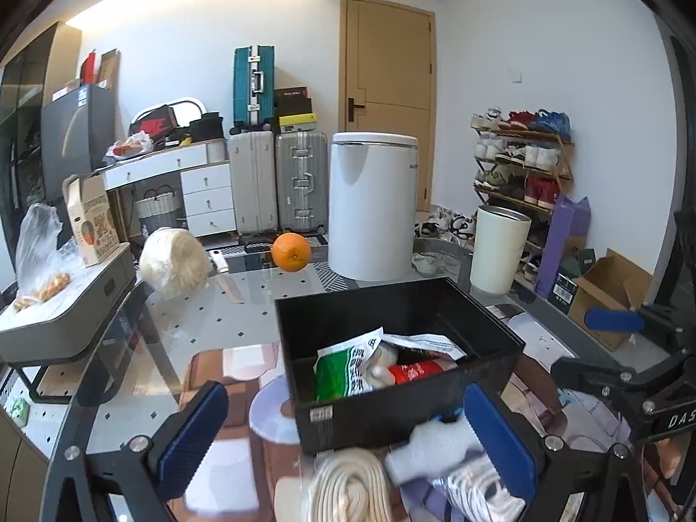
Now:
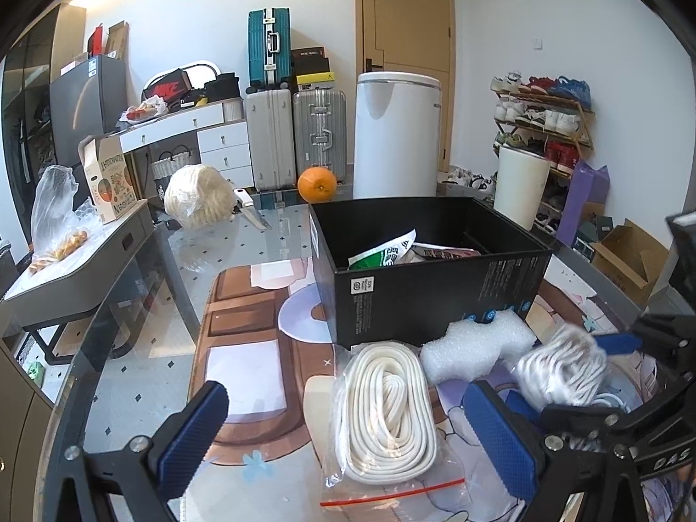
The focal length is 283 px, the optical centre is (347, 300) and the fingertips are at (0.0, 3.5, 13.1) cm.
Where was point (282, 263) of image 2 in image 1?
[253, 349]
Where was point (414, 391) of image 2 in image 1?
[375, 499]
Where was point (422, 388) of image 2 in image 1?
[382, 495]
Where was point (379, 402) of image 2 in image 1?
[342, 509]
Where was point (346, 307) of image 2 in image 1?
[307, 429]
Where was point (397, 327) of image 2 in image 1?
[362, 433]
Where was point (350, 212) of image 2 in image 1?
[317, 306]
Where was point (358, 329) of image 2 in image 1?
[321, 444]
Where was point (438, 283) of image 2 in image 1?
[402, 397]
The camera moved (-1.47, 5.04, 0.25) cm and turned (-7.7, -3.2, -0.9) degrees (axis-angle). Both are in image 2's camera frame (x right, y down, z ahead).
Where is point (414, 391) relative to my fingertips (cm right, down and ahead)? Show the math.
Match in image 1: (375, 499)
Lens distortion: too large to triangulate
Depth by eye ≈ 15.4 cm
Right of the camera ≈ 3.9 cm
Down from the camera ≈ 5.3 cm
Offset = (right, down, depth) − fingertips = (3.9, 5.3, 15.4) − (0.0, 3.5, 13.1) = (3.9, 1.8, 2.3) cm
Would closing now pinch that exact spot? no
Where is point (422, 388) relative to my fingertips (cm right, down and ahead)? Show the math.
Match in image 1: (382, 495)
Lens distortion: too large to triangulate
Depth by eye ≈ 15.5 cm
Right of the camera ≈ 4.4 cm
Down from the camera ≈ 5.1 cm
Offset = (right, down, depth) − fingertips = (4.4, 5.1, 15.5) − (0.0, 3.5, 13.1) = (4.4, 1.6, 2.4) cm
Would closing now pinch that exact spot? no
